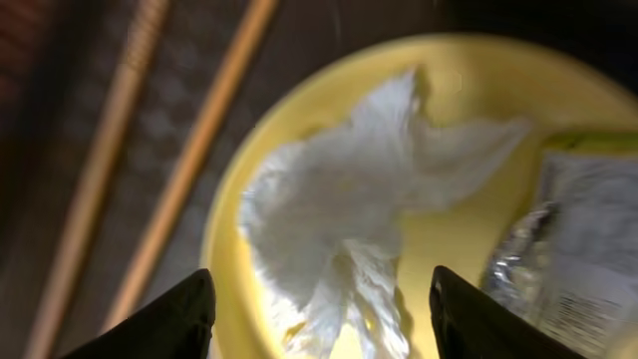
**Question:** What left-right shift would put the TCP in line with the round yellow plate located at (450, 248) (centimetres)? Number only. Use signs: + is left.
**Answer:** -6

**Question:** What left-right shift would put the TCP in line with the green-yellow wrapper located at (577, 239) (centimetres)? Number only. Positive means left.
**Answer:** -9

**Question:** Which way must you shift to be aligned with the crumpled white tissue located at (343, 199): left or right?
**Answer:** right

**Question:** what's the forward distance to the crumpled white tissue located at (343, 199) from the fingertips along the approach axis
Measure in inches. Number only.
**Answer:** 2

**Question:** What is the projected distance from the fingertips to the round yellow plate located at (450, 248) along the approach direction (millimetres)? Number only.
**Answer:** 41

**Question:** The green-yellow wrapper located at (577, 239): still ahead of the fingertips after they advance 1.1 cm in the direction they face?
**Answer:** yes

